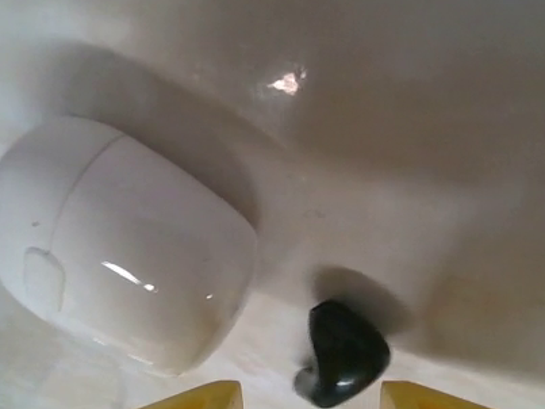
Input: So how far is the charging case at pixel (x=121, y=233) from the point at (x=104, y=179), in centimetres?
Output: 0.8
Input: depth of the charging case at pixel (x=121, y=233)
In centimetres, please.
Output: 8.0
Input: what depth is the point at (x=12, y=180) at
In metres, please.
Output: 0.083
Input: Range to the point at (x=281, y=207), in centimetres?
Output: 8.9
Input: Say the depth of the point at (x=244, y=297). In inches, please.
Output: 3.6
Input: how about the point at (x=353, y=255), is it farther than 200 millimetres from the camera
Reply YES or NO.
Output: NO
